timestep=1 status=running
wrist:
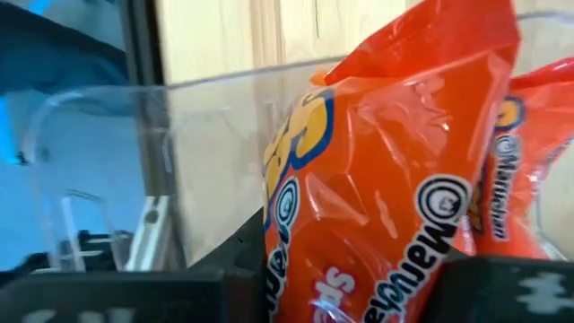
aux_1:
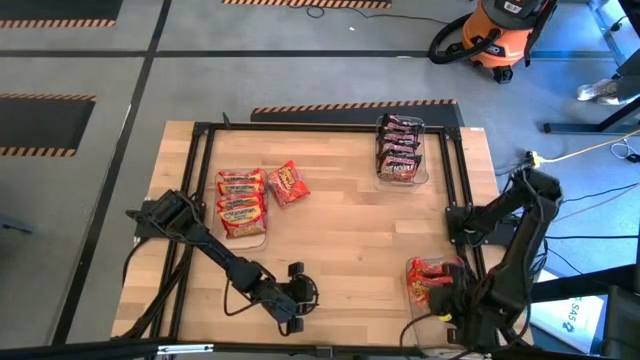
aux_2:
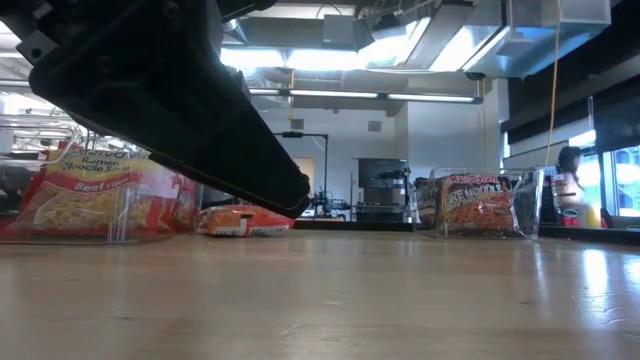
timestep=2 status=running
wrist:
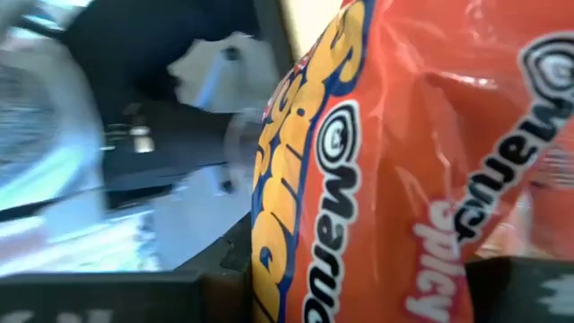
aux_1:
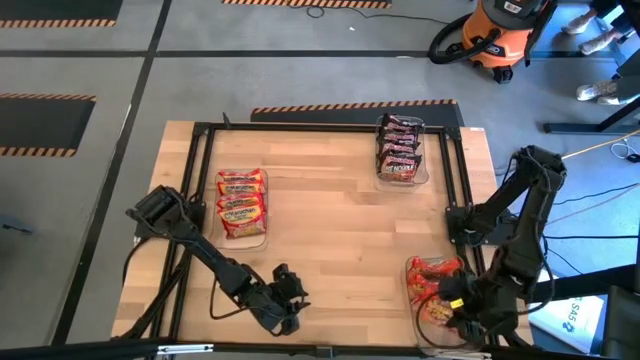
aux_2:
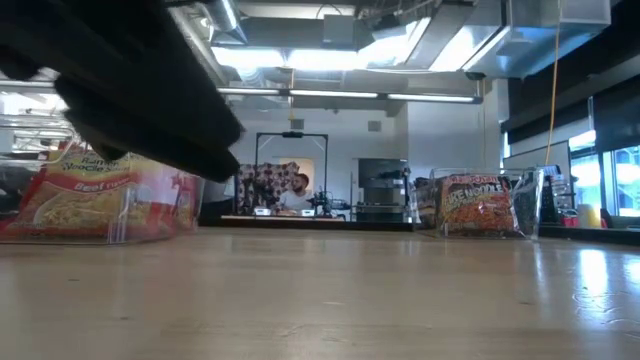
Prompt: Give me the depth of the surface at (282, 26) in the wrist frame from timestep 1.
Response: Approximately 21.6 cm

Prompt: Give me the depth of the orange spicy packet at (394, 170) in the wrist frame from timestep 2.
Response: Approximately 4.9 cm

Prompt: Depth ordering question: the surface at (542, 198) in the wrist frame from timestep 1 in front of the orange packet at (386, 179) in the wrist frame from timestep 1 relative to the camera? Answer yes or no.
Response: No

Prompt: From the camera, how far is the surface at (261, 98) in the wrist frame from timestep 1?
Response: Approximately 22.3 cm

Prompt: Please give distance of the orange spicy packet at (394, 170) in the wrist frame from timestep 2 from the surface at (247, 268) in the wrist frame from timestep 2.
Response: Approximately 3.4 cm

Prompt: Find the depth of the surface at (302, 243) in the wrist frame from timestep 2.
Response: Approximately 5.6 cm

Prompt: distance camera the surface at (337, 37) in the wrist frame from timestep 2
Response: Approximately 6.1 cm

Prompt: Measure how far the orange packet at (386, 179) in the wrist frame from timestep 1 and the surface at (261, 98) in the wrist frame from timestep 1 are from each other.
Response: Approximately 18.0 cm

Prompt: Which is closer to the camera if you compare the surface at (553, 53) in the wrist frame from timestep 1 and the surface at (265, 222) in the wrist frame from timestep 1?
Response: The surface at (265, 222) in the wrist frame from timestep 1

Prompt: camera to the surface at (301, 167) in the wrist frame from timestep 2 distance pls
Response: Approximately 6.0 cm

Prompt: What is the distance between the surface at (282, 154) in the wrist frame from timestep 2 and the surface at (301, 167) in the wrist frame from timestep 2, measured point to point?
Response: Approximately 0.8 cm

